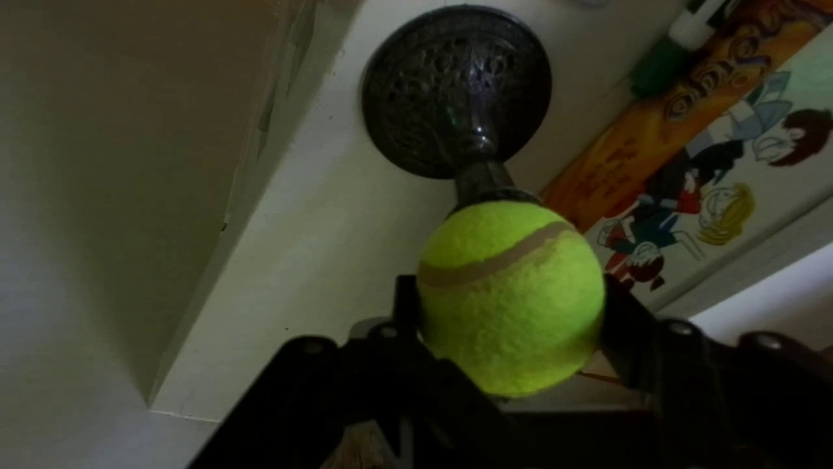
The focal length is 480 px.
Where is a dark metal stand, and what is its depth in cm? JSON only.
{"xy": [449, 90], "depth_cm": 21.4}
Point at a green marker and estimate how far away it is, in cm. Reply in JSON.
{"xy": [670, 58], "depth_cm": 21.8}
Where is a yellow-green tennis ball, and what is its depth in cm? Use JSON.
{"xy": [511, 299], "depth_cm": 13.3}
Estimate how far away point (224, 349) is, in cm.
38.5
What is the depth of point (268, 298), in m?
0.341
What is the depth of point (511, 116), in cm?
23.5
